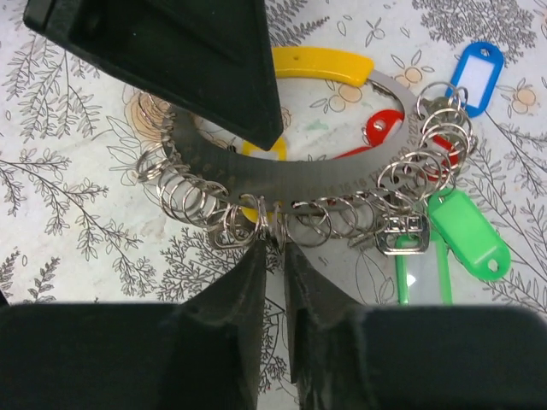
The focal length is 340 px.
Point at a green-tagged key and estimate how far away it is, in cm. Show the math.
Location: (473, 241)
Endpoints: (437, 192), (501, 277)
Apparent size = sqrt((501 - 437)^2 + (277 - 192)^2) = 106 px
True size ≈ 4.8 cm
Depth = focal length * true size / apparent size = 340 * 4.8 / 106 = 15.4 cm
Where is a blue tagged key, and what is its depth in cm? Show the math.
Location: (481, 63)
Endpoints: (455, 70), (494, 86)
Apparent size = sqrt((494 - 455)^2 + (86 - 70)^2) = 42 px
True size ≈ 2.2 cm
Depth = focal length * true size / apparent size = 340 * 2.2 / 42 = 17.8 cm
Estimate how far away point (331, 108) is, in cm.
17.6
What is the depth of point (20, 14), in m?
0.191
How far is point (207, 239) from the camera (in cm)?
16.1
